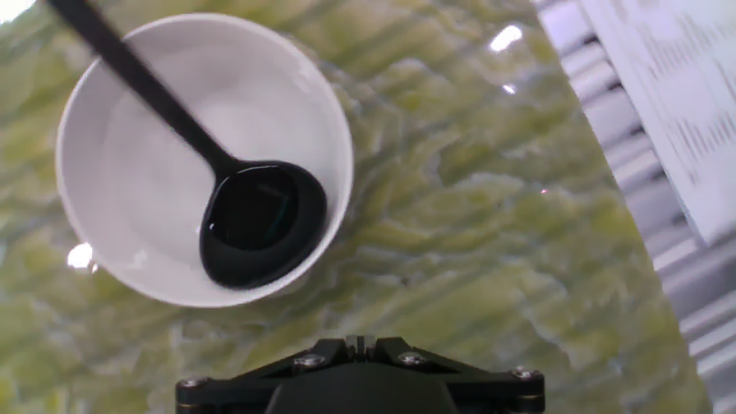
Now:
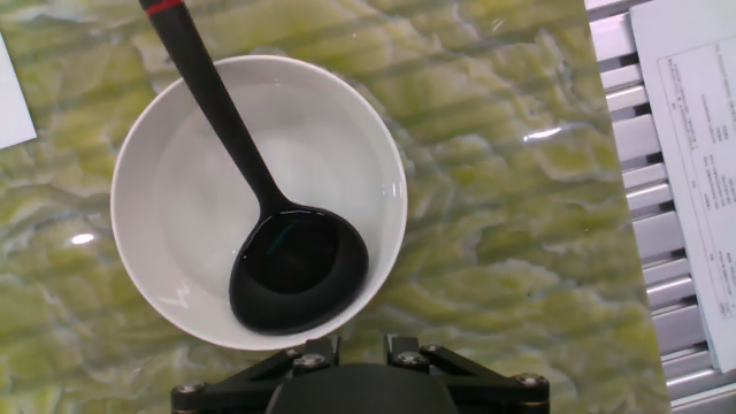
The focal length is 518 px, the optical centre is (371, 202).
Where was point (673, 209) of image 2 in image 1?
[621, 88]
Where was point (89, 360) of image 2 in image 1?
[88, 356]
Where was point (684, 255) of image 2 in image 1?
[643, 131]
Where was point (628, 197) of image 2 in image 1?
[573, 85]
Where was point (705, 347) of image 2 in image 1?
[684, 221]
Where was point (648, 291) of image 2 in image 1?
[615, 175]
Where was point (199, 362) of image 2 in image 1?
[195, 337]
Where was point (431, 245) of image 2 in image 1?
[393, 177]
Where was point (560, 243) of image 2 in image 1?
[518, 147]
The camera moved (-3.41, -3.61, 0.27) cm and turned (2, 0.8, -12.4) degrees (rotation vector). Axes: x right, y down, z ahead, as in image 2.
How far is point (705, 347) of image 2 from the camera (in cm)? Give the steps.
In image 1: (684, 221)
Lens distortion: small
With the camera's turn undone = (684, 221) rotated by (-2, -0.8, 12.4) degrees = (662, 305)
Disparity in x = 662 - 705 = -43 px
Pixels from centre = 662 - 371 = 291 px
Depth = (focal length · move right - pixels from centre · move ahead) / disparity = (518 · (-3.41) - 291 · 0.27) / (-43) = (-1766.38 - 78.57) / (-43) = -1844.95 / (-43) = 42.9 cm
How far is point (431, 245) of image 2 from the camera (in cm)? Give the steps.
In image 1: (393, 177)
Lens distortion: small
With the camera's turn undone = (393, 177) rotated by (-2, -0.8, 12.4) degrees = (389, 199)
Disparity in y = 199 - 245 = -46 px
Pixels from centre = 199 - 202 = -3 px
Depth = (focal length · move down - pixels from centre · move ahead) / disparity = (518 · (-3.61) - (-3) · 0.27) / (-46) = (-1869.98 - (-0.81)) / (-46) = -1869.17 / (-46) = 40.6 cm
